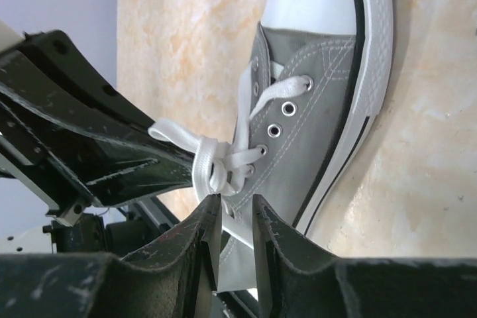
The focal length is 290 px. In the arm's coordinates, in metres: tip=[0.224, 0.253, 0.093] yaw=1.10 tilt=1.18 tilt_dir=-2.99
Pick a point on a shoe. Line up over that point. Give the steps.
Shoe: pixel (315, 75)
Where the gripper would land: (305, 193)
Gap right in the image ≈ 0.020 m
Gap up in the image ≈ 0.066 m
Image right, in the arm's axes = (cos(yaw), sin(yaw)) = (cos(1.10), sin(1.10)) = (0.454, 0.891)
Image up, in the arm's axes = (-sin(yaw), cos(yaw)) = (-0.891, 0.454)
Move = gap right × image right + gap up × image up = 0.020 × (0.454, 0.891) + 0.066 × (-0.891, 0.454) = (-0.050, 0.048) m
Target = tip + move = (0.224, 0.253) + (-0.050, 0.048) = (0.174, 0.301) m
Length of the move = √((-0.050)² + 0.048²) = 0.069 m
Lined up before moving (within 0.02 m)? 0.069 ≥ 0.02, so no
